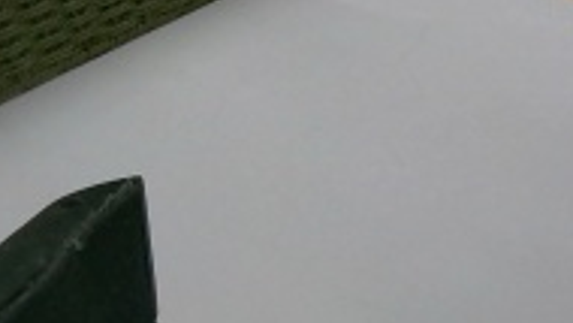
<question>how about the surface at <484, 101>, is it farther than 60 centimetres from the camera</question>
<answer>no</answer>
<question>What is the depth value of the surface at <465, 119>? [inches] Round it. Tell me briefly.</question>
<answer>The range from the camera to the surface at <465, 119> is 14 inches.</answer>
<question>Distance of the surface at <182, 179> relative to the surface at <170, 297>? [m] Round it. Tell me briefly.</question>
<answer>The surface at <170, 297> and the surface at <182, 179> sit about 0.08 metres from each other.</answer>
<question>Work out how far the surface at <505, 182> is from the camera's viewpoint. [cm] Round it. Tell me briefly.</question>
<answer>The estimated depth of the surface at <505, 182> from the camera is 31 centimetres.</answer>
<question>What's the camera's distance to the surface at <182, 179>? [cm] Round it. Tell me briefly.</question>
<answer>In this image, the depth of the surface at <182, 179> is roughly 36 centimetres.</answer>
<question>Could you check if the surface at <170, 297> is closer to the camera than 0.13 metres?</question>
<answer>no</answer>
